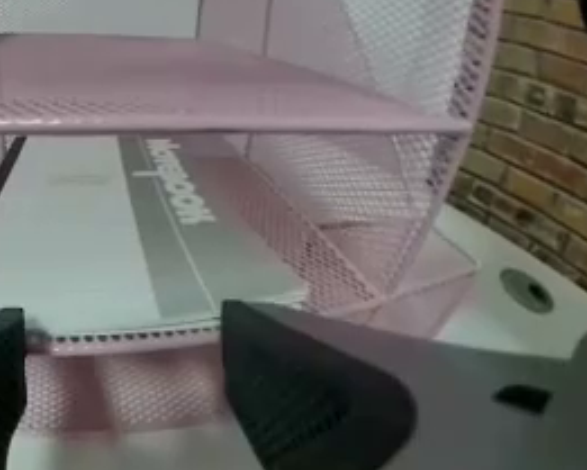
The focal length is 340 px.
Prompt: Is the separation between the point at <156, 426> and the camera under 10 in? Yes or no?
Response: Yes

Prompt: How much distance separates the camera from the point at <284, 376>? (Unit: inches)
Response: Around 3.2 in

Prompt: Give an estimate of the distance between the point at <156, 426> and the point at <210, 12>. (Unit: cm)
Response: Around 34.0 cm

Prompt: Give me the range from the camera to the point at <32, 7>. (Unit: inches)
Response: Around 8.4 in

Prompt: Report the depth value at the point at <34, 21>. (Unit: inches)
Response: Around 8.7 in

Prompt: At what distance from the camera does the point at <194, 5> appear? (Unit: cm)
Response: Around 29.8 cm

